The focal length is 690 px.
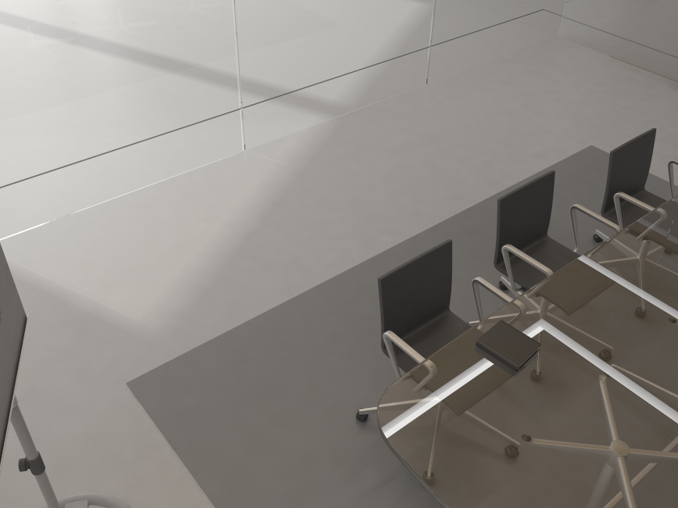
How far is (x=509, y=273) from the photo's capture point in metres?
3.31

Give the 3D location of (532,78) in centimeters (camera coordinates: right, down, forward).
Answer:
(173, -157, 618)

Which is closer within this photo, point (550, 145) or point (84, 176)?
point (84, 176)

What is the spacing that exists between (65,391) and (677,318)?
275 centimetres

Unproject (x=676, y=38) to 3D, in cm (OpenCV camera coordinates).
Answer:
(294, -188, 604)

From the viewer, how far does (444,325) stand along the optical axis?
3.13 metres

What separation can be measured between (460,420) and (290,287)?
1765mm

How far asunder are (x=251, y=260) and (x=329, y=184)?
0.95m

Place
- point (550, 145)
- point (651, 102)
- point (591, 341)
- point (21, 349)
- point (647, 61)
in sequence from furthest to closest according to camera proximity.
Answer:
point (647, 61) → point (651, 102) → point (550, 145) → point (591, 341) → point (21, 349)

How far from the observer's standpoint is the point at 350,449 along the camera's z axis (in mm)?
3111

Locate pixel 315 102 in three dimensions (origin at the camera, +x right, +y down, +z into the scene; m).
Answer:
(-0.18, -1.16, 5.31)

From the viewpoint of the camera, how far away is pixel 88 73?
404 cm

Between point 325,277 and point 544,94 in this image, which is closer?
point 325,277

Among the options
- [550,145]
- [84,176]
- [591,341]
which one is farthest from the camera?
[550,145]

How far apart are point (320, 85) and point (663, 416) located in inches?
143

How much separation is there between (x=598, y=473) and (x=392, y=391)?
712 millimetres

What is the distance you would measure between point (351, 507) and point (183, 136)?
9.23ft

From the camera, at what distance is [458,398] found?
244 centimetres

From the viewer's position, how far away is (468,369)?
8.34 feet

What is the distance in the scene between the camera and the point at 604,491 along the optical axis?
217cm

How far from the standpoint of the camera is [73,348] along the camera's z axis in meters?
3.55

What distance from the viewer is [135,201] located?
4.58 metres

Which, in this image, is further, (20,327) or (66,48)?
(66,48)
